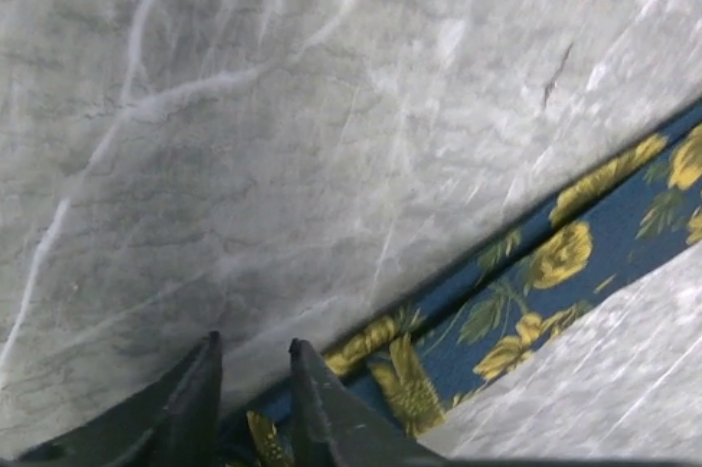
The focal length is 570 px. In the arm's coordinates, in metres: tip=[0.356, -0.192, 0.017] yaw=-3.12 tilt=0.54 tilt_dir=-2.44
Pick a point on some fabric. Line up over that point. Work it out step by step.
Fabric: at (668, 192)
Spot straight below the gripper: (244, 335)
Offset right in the image ~ 0.147 m
Offset up in the image ~ 0.022 m
Image right, in the arm's axes = (cos(yaw), sin(yaw)) = (cos(-3.12), sin(-3.12)) = (-1.000, -0.022)
Image up, in the arm's axes = (-sin(yaw), cos(yaw)) = (0.022, -1.000)
Move = offset right * image right + offset up * image up = 0.147 * (-1.000, -0.022) + 0.022 * (0.022, -1.000) = (-0.147, -0.025) m
Goal = tip + move = (0.356, -0.192) + (-0.147, -0.025) = (0.209, -0.217) m
Distance to move = sqrt((-0.147)**2 + (-0.025)**2) = 0.149 m
Lined up to begin with (within 0.02 m)? 0.149 >= 0.02, so no
